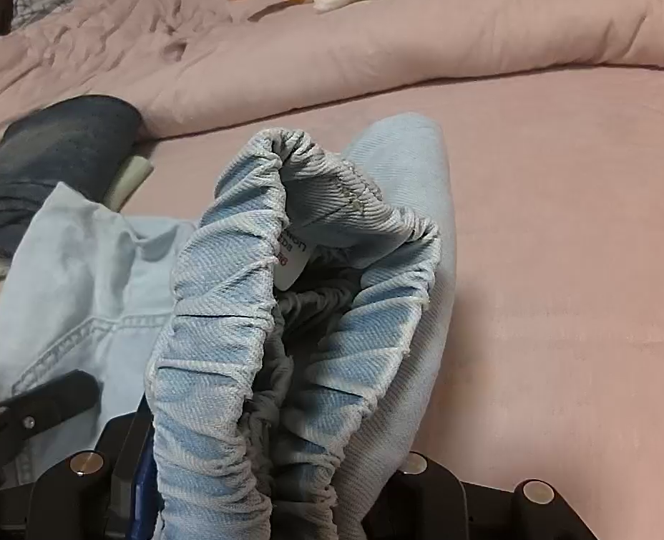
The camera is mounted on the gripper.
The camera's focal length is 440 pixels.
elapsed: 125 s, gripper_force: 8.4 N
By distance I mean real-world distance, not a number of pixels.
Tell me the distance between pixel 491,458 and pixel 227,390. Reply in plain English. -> Around 14.4 cm, point to point.
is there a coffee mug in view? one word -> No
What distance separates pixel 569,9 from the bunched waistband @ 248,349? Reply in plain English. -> It's about 43.8 cm.
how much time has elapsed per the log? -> The log shows 125 s elapsed.
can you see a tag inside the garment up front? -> Yes, there's a pale tag with lettering inside it.
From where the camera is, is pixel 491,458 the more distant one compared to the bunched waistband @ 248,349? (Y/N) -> Y
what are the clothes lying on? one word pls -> Bed
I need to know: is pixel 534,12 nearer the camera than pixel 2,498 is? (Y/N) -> N
